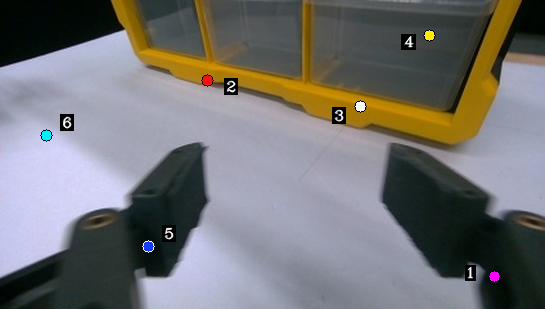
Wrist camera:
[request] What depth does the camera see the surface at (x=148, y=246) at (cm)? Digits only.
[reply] 7.1
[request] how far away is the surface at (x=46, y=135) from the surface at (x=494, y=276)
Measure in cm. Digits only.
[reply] 33.4
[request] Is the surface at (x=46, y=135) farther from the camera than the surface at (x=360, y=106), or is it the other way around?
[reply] surface at (x=46, y=135)
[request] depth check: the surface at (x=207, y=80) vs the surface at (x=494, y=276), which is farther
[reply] surface at (x=207, y=80)
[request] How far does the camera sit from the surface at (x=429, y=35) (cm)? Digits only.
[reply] 17.6
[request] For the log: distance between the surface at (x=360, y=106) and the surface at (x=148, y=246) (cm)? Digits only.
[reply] 19.0
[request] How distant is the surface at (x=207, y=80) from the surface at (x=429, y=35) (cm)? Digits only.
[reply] 22.2
